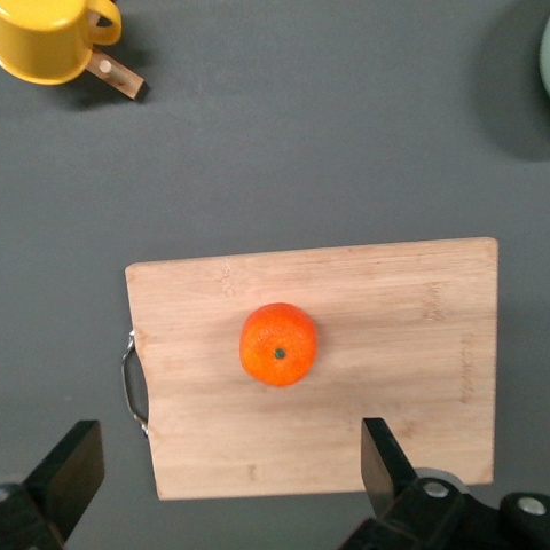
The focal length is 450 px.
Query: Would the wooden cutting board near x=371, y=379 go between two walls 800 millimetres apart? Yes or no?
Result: Yes.
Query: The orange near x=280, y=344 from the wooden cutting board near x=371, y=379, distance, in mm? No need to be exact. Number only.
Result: 114
